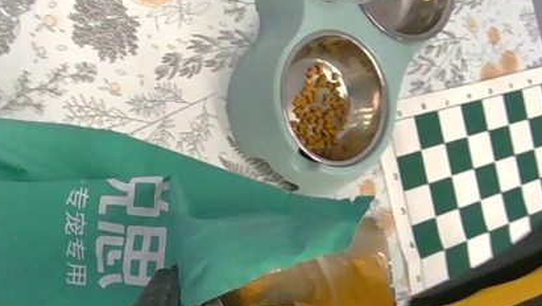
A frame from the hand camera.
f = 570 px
Depth-wise, of the teal double feeder near column 260, row 86 and pixel column 524, row 264, the nearer is pixel column 524, row 264.
Depth-wise, of pixel column 58, row 234 and pixel column 358, row 25, the nearer is pixel column 58, row 234.
Depth-wise, of pixel column 505, row 103 and pixel column 330, row 85, the nearer is pixel column 330, row 85.
Depth-wise, of pixel column 497, row 28 and pixel column 248, row 66, the nearer is pixel column 248, row 66.
